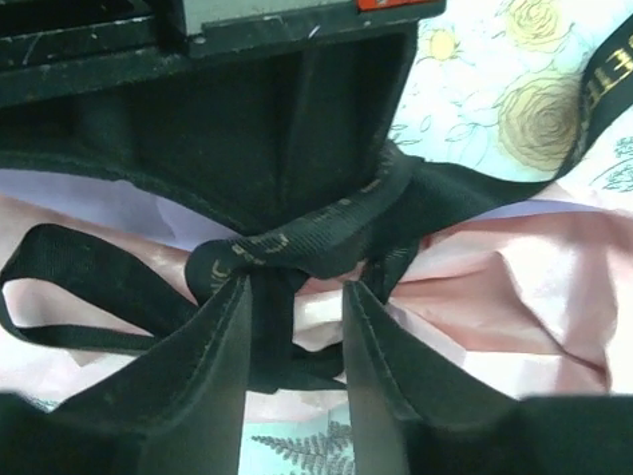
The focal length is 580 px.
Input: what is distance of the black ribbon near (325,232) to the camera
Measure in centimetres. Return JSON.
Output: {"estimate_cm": 13.8}
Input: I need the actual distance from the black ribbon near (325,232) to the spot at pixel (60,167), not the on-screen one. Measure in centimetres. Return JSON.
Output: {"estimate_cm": 6.2}
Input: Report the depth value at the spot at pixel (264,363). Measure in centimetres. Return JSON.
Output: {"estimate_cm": 17.5}
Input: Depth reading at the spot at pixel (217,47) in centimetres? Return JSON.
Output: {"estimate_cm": 8.7}
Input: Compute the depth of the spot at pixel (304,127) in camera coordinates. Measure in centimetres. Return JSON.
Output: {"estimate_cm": 12.5}
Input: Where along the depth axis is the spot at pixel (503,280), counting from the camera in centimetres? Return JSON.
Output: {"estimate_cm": 16.5}
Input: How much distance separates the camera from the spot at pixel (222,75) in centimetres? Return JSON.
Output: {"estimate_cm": 11.2}
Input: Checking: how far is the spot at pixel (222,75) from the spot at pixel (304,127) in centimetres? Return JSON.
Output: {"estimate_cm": 2.2}
